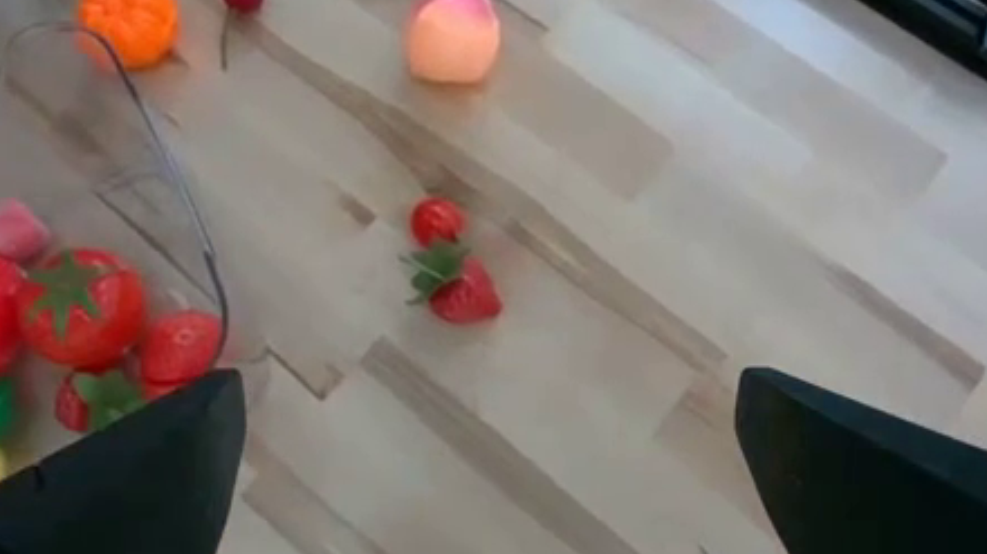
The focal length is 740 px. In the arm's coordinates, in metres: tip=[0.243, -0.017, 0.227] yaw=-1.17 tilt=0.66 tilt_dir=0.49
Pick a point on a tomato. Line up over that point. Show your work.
Tomato: pixel (84, 308)
Spot straight below the gripper: (500, 467)
Gap right in the picture ≈ -0.179 m
Gap up in the picture ≈ 0.063 m
Picture right, in the arm's axes = (cos(yaw), sin(yaw)) = (cos(-1.17), sin(-1.17)) = (0.390, -0.921)
Picture up, in the arm's axes = (-sin(yaw), cos(yaw)) = (0.921, 0.390)
Move = gap right × picture right + gap up × picture up = -0.179 × (0.390, -0.921) + 0.063 × (0.921, 0.390) = (-0.012, 0.189) m
Goal = tip + move = (0.243, -0.017) + (-0.012, 0.189) = (0.231, 0.172) m
Length of the move = √((-0.012)² + 0.189²) = 0.189 m
Already lined up (within 0.02 m)? 0.189 ≥ 0.02, so no
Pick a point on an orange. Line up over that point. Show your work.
Orange: pixel (128, 10)
Spot straight below the gripper: (500, 467)
Gap right in the picture ≈ -0.189 m
Gap up in the picture ≈ 0.226 m
Picture right, in the arm's axes = (cos(yaw), sin(yaw)) = (cos(-1.17), sin(-1.17)) = (0.390, -0.921)
Picture up, in the arm's axes = (-sin(yaw), cos(yaw)) = (0.921, 0.390)
Move = gap right × picture right + gap up × picture up = -0.189 × (0.390, -0.921) + 0.226 × (0.921, 0.390) = (0.134, 0.262) m
Goal = tip + move = (0.243, -0.017) + (0.134, 0.262) = (0.377, 0.245) m
Length of the move = √(0.134² + 0.262²) = 0.294 m
Already lined up (within 0.02 m)? 0.294 ≥ 0.02, so no
